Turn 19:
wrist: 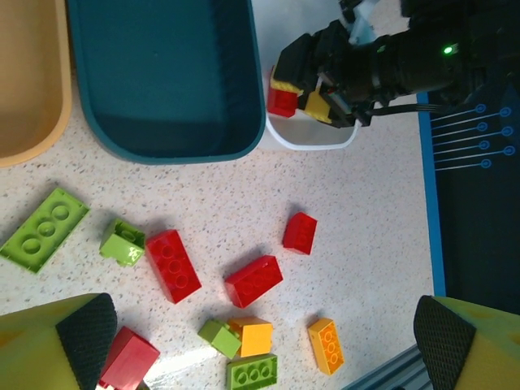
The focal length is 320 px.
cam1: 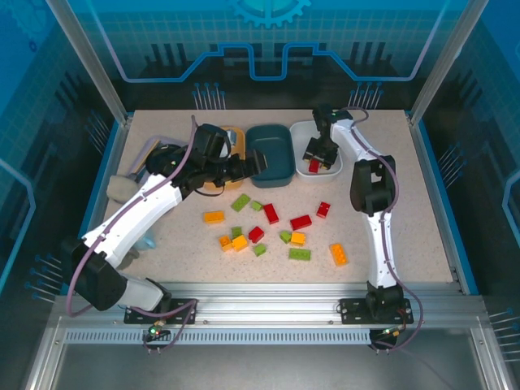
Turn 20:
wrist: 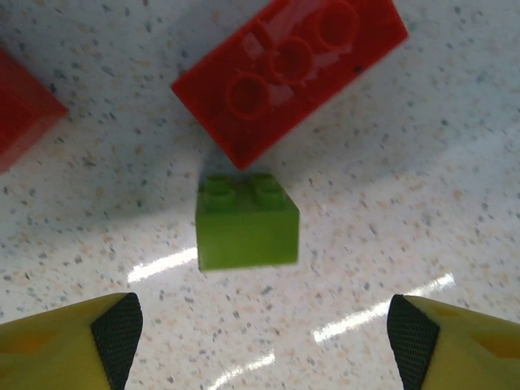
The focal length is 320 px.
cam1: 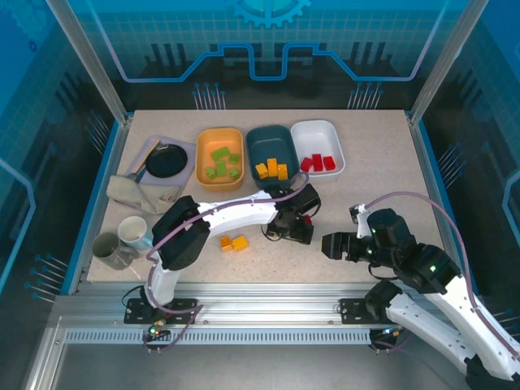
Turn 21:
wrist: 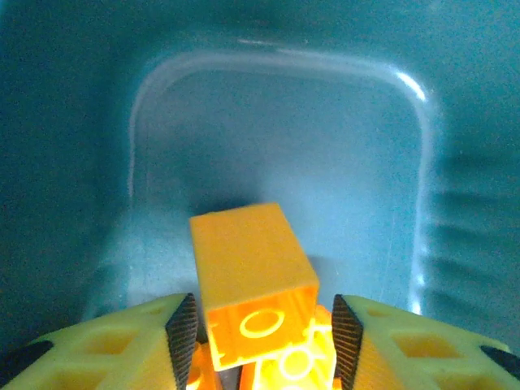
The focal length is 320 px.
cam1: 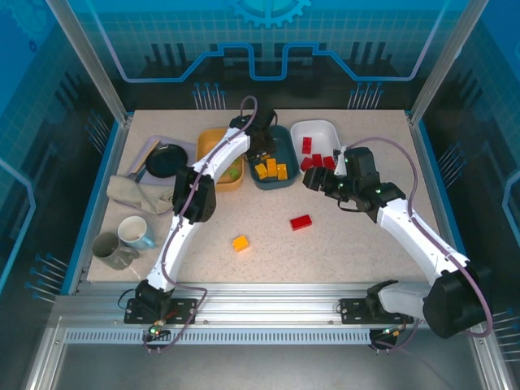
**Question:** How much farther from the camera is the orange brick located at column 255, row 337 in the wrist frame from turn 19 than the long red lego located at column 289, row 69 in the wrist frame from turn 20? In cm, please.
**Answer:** 24.4 cm

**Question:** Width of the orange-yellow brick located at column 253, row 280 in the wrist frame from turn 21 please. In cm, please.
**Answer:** 3.1 cm

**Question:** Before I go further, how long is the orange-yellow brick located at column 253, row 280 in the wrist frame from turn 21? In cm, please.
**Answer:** 4.6 cm

